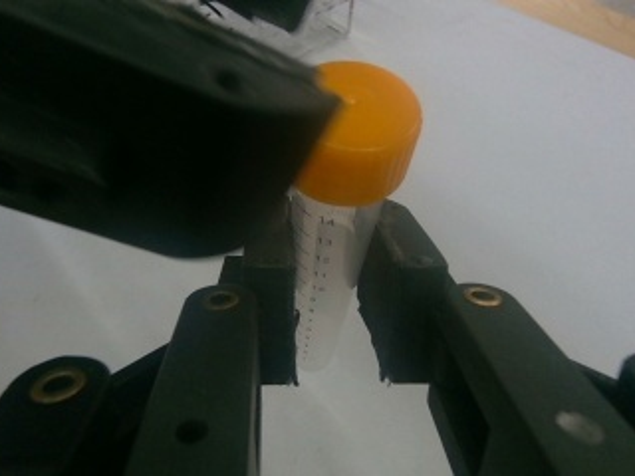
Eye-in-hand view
[request] Pick the farther one: pixel (332,34) or pixel (413,441).
(a) pixel (332,34)
(b) pixel (413,441)
[reply] a
[request] What's the z-distance of pixel (399,350) from the camera?
(a) 8 cm
(b) 4 cm
[reply] a
[request] distance from camera to pixel (475,68)?
(a) 21 cm
(b) 31 cm
[reply] b
[request] what depth is pixel (485,125) at
(a) 18 cm
(b) 28 cm
[reply] b
[request] Which has more distance from the camera: pixel (223,429) or pixel (588,72)?
(a) pixel (223,429)
(b) pixel (588,72)
[reply] b
[request] What's the spatial distance between pixel (332,34) and pixel (413,441)?
(a) 120 cm
(b) 28 cm
(c) 74 cm
(d) 45 cm
[reply] b
[request] Q: distance between pixel (223,429) and pixel (485,125)?
(a) 27 cm
(b) 40 cm
[reply] a
